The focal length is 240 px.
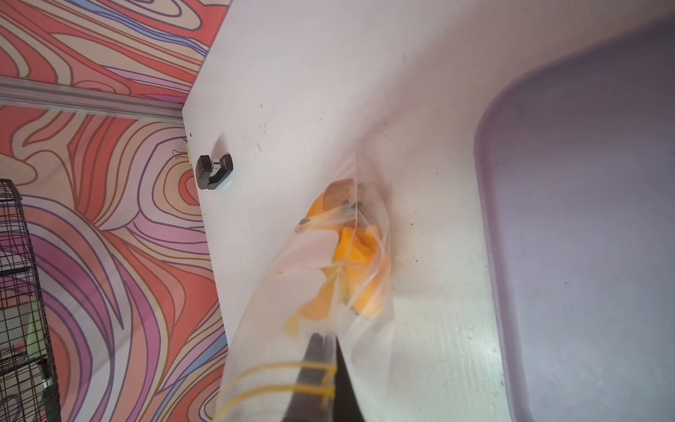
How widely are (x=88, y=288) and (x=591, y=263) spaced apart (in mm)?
713

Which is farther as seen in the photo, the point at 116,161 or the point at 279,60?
the point at 116,161

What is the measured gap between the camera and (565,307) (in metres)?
0.138

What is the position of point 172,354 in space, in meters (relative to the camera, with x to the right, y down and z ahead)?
(-0.350, 0.304, 0.534)

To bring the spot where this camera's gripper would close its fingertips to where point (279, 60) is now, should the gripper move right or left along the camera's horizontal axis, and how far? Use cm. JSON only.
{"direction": "left", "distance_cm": 6.2}

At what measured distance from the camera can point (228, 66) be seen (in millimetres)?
401

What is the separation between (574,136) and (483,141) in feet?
0.140

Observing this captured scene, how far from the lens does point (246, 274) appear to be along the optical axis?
0.434 meters

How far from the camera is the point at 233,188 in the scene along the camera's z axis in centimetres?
43.1

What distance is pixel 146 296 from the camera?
519mm

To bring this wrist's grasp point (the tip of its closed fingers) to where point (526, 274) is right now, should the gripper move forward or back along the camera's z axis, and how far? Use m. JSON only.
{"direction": "forward", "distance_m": 0.054}

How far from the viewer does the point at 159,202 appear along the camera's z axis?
0.563m

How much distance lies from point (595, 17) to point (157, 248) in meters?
0.700

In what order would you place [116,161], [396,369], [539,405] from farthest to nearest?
[116,161] → [396,369] → [539,405]

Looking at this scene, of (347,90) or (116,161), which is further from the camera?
(116,161)

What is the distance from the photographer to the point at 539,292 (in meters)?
0.145

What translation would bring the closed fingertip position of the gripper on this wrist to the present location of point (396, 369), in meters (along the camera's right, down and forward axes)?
(0.066, 0.092, 0.131)

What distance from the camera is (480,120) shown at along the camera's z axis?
0.159 m

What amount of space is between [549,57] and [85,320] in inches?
28.80

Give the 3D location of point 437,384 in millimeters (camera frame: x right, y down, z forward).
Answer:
(94, 136, 199)

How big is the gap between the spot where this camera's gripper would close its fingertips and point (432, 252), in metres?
0.128

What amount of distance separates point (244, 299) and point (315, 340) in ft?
1.350

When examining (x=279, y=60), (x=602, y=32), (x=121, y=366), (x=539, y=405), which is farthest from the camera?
(x=121, y=366)

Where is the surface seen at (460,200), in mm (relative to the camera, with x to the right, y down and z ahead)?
(97, -7, 172)

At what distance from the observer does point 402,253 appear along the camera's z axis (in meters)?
0.209

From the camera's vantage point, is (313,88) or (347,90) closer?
(347,90)

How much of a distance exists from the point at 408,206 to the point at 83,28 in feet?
1.826
